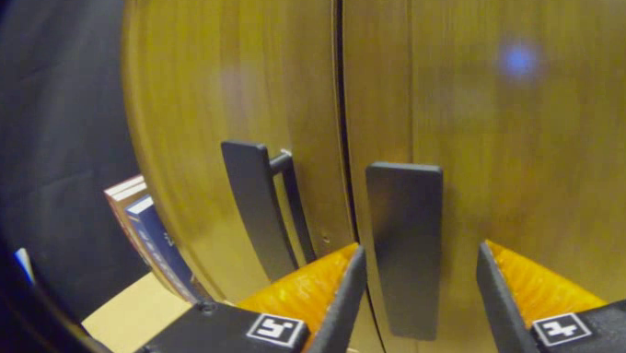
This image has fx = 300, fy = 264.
Determine whether pixel (x=431, y=100) is located at a distance greater than 3.4 in from the camera. Return a boolean. -> True
Can you see whether pixel (x=459, y=5) or pixel (x=447, y=281) is farther from the camera? -> pixel (x=447, y=281)
At what distance from the camera does pixel (x=598, y=189) appear in inches? Number only. -> 3.7
Depth difference? pixel (x=436, y=307) vs. pixel (x=386, y=93). (in inches) Number only. -> 1.4
